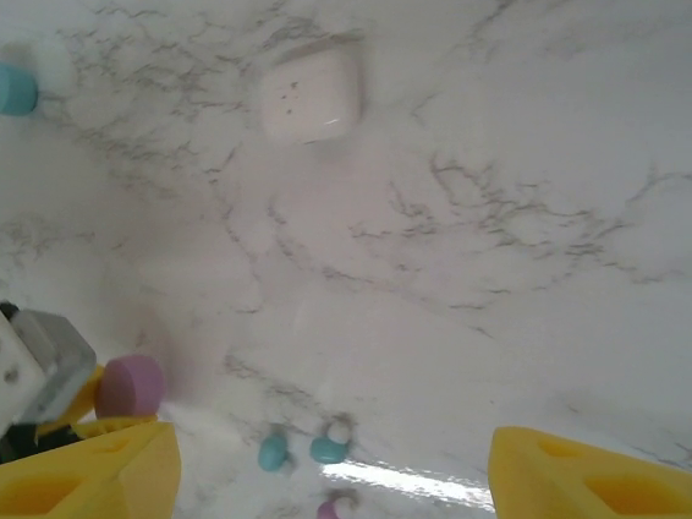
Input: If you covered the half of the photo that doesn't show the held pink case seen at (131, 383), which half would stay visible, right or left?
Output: left
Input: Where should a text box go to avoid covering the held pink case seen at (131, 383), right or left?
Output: right
